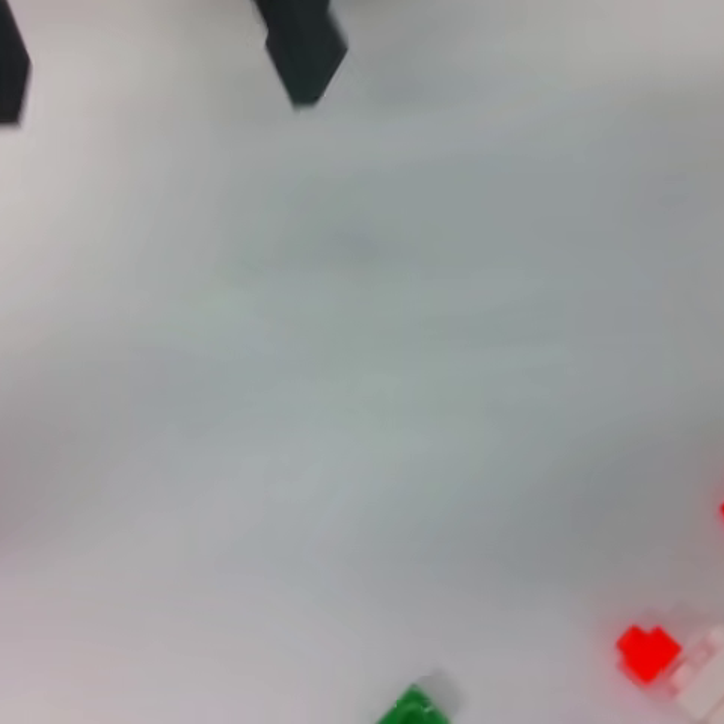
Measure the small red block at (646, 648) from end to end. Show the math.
Real size: about 1.7 cm
Endpoints: (627, 669), (664, 631)
Size in pixels = sqrt((664 - 627)^2 + (669 - 631)^2) = 53 px
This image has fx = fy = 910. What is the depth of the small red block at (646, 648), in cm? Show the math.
Depth = focal length * real size / size in pixels = 910 * 1.7 / 53 = 29.2 cm
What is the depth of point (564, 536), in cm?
30.3
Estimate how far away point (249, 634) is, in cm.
30.0
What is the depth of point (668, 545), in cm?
29.9
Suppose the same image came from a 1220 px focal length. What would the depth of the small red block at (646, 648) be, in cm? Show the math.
Depth = focal length * real size / size in pixels = 1220 * 1.7 / 53 = 39.1 cm
